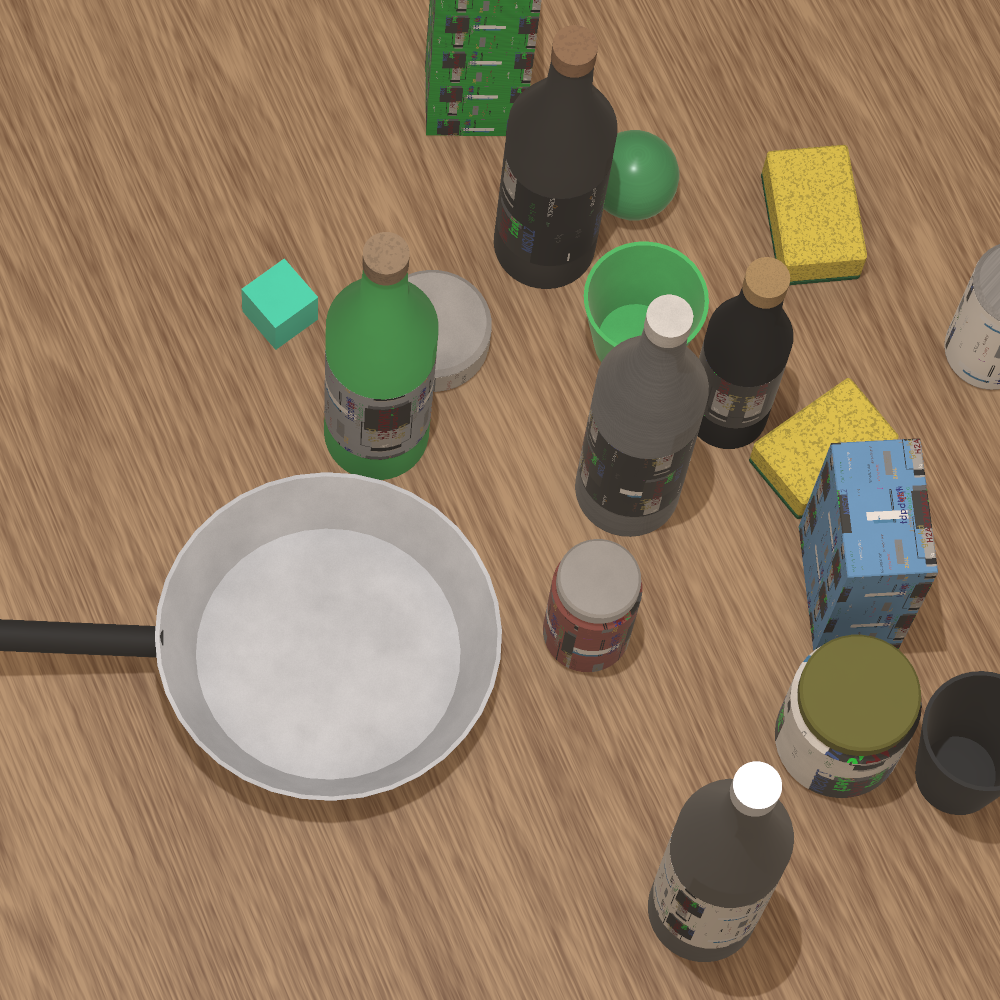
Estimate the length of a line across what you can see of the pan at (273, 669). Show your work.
Actual size ~ 22.0 cm
Edges: (200, 527), (341, 799)
Size in the image = sqrt((341 - 200)**2 + (799 - 527)**2) = 306 px
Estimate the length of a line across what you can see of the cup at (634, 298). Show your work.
Actual size ~ 8.8 cm
Edges: (585, 308), (705, 285)
Size in the image = sqrt((705 - 585)**2 + (308 - 285)**2) = 122 px
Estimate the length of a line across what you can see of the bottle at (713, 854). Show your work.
Actual size ~ 7.3 cm
Edges: (672, 834), (775, 885)
Size in the image = sqrt((775 - 672)**2 + (885 - 834)**2) = 115 px
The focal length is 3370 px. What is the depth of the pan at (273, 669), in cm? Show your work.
Depth = focal length * actual size / size in the image = 3370 * 22.0 / 306 = 242.3 cm
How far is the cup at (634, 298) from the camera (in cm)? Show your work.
Depth = focal length * actual size / size in the image = 3370 * 8.8 / 122 = 243.1 cm
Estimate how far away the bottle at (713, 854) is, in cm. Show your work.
Depth = focal length * actual size / size in the image = 3370 * 7.3 / 115 = 213.9 cm
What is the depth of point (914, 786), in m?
2.362
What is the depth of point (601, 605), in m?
2.274
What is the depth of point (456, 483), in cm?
242.6
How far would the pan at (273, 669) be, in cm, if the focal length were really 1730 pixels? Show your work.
Depth = focal length * actual size / size in the image = 1730 * 22.0 / 306 = 124.4 cm
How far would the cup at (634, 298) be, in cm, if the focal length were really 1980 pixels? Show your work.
Depth = focal length * actual size / size in the image = 1980 * 8.8 / 122 = 142.8 cm
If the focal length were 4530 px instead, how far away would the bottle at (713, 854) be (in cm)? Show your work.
Depth = focal length * actual size / size in the image = 4530 * 7.3 / 115 = 287.6 cm
